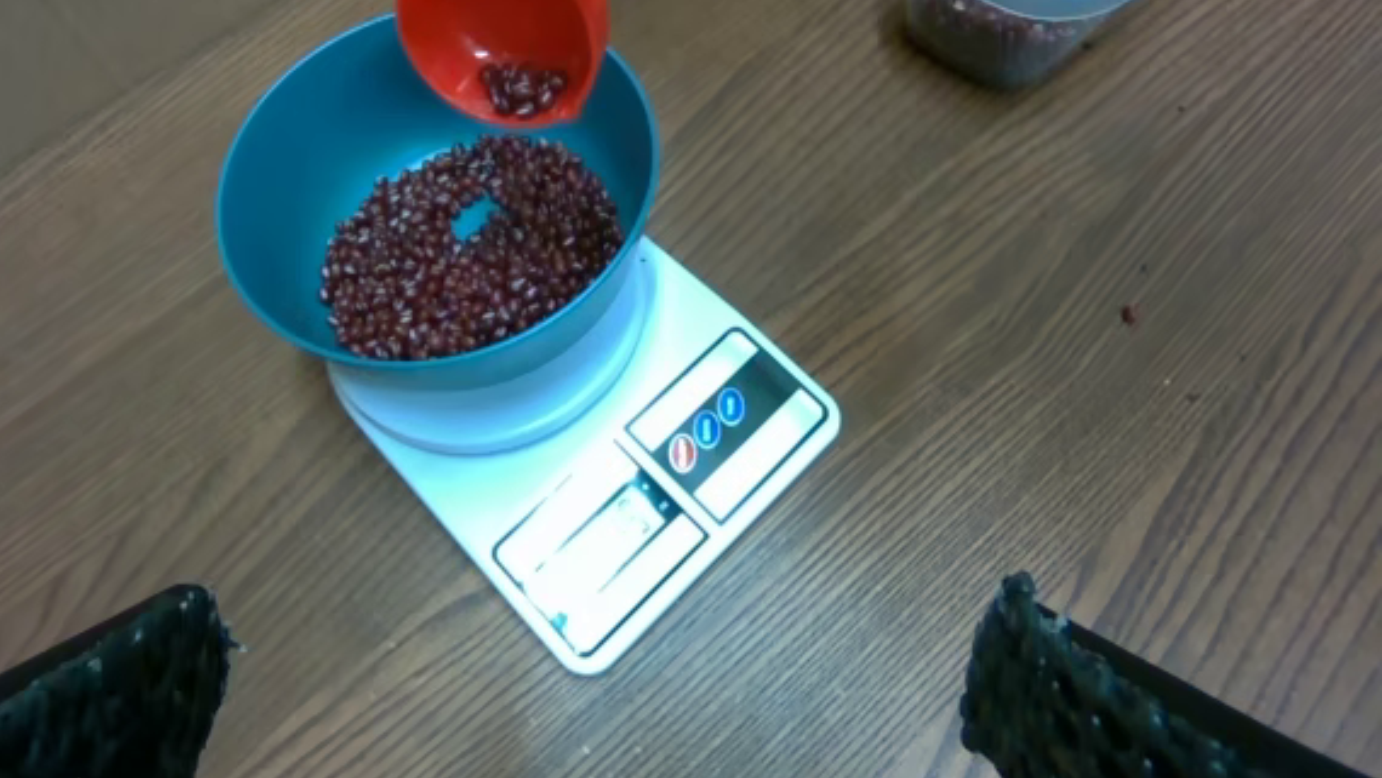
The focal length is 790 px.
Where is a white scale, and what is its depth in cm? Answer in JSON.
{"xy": [597, 468], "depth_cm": 32.0}
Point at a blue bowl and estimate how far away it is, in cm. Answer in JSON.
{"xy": [350, 119], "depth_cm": 34.5}
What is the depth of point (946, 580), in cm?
30.9
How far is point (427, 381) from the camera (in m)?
0.27
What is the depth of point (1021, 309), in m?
0.36
